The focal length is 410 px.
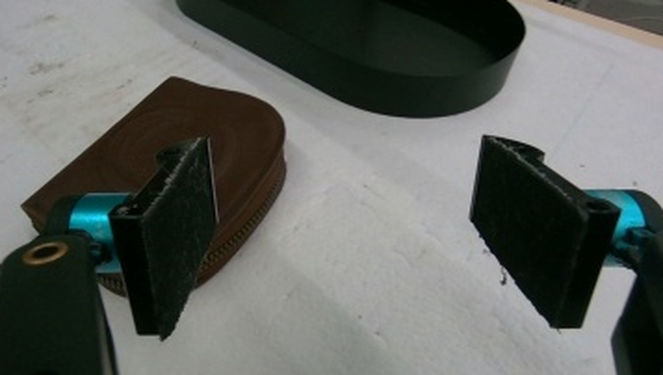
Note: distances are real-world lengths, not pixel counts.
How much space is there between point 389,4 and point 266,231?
249 mm

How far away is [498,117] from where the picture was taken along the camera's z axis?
0.247 metres

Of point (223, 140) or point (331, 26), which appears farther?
point (331, 26)

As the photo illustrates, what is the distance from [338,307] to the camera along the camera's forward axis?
0.161 metres

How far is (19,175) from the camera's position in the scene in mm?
197

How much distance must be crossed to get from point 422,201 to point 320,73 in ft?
0.340

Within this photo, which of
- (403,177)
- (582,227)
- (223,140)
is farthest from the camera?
(403,177)

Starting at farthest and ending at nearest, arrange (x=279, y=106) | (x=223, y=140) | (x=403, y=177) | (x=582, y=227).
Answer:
(x=279, y=106), (x=403, y=177), (x=223, y=140), (x=582, y=227)

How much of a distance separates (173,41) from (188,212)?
0.795 feet

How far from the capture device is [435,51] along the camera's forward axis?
0.296m

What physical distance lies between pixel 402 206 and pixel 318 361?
0.273 ft

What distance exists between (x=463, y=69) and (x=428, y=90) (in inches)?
2.73

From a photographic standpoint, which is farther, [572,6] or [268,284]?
[572,6]

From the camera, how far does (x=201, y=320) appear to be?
0.505 ft

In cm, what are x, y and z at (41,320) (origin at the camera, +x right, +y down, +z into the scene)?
(-3.9, 1.8, 5.2)

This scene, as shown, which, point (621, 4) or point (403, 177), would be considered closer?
point (403, 177)

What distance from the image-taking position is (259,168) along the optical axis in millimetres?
172

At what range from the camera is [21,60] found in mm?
266

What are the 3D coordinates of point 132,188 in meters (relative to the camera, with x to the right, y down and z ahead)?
(-0.080, 0.000, 0.159)

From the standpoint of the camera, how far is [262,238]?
0.181 m

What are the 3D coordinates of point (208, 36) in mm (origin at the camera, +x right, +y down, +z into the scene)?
(-92, -113, 296)

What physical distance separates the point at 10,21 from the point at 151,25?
111 millimetres

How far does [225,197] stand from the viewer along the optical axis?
160 millimetres
